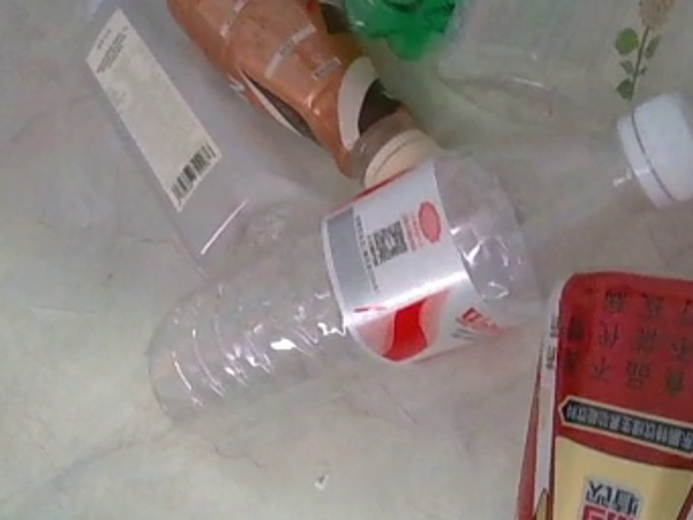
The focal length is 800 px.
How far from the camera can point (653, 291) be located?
0.696 ft

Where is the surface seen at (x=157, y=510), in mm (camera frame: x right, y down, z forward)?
(-98, 131, 402)

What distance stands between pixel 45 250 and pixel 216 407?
0.243 meters

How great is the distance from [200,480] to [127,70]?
20.5 cm

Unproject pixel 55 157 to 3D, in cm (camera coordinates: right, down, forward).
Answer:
(-19.3, -6.8, 52.2)

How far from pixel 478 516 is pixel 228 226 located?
0.152 m

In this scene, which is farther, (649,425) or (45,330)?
(45,330)

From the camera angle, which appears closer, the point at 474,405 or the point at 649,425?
the point at 649,425

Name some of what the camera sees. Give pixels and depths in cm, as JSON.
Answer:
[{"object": "red-and-white label", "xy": [415, 265], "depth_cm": 26.4}]

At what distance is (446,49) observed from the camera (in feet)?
0.938

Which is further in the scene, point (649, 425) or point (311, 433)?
point (311, 433)

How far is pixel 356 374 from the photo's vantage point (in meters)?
0.344

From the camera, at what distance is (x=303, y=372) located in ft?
0.986

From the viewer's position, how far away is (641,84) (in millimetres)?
295

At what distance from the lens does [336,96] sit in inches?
12.90

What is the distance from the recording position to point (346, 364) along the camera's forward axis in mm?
292

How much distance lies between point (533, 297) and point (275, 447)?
0.504 ft

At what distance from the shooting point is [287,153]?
34.7 cm
